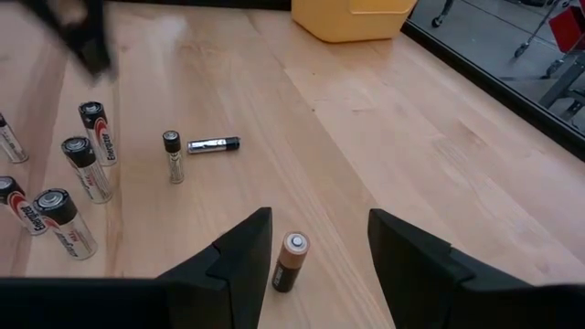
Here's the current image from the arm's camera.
Question: In the direction the gripper is pointing, how far off is the copper-topped black battery at <292, 260> in inches?
Answer: 1.2 inches along the approach axis.

Question: Before grasping the copper-topped black battery at <292, 260>, does the gripper need to go left?
Answer: Yep.

Question: Robot, how far up or down in your own frame do you need to shift to line up with the copper-topped black battery at <292, 260> in inches?
Answer: A correction of 1.7 inches down.

